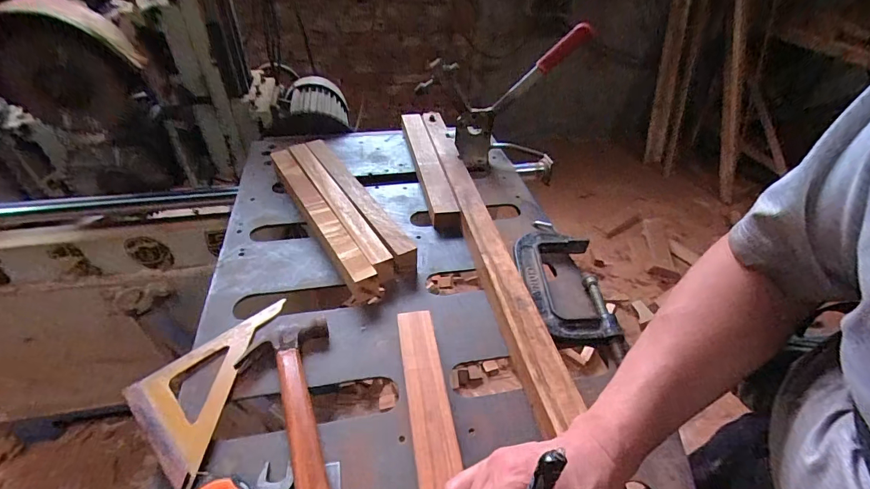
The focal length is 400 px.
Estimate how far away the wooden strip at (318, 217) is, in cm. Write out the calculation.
Opposite edges: (280, 150), (372, 298)
Real span ≈ 27.2 cm
Span in the image = √((372 - 280)² + (298 - 150)²) = 174 px
Distance = focal length · real span / span in the image = 400 · 27.2 / 174 = 62.5 cm
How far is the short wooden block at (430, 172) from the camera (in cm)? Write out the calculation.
Opposite edges: (412, 114), (449, 229)
Real span ≈ 22.9 cm
Span in the image = √((449 - 412)² + (229 - 114)²) = 121 px
Distance = focal length · real span / span in the image = 400 · 22.9 / 121 = 75.7 cm
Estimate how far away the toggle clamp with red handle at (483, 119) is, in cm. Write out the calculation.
Opposite edges: (587, 21), (540, 177)
Real span ≈ 31.9 cm
Span in the image = √((587 - 540)² + (177 - 21)²) = 163 px
Distance = focal length · real span / span in the image = 400 · 31.9 / 163 = 78.3 cm
